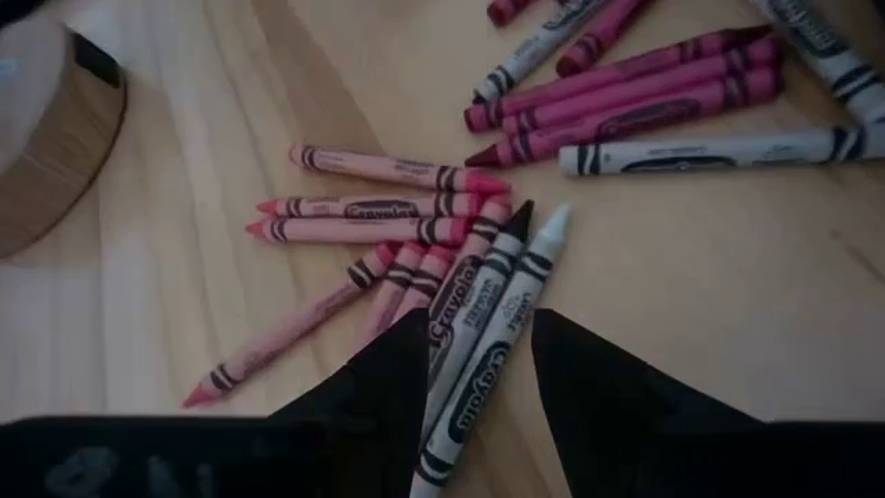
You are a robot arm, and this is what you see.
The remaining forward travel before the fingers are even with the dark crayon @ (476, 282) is 0.024 metres.
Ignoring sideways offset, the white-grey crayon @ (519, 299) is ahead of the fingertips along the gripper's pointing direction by 0.018 metres.
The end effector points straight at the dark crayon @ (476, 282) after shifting 0.001 metres left and 0.002 metres up.
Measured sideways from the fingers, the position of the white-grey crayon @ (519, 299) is 0.011 metres right.
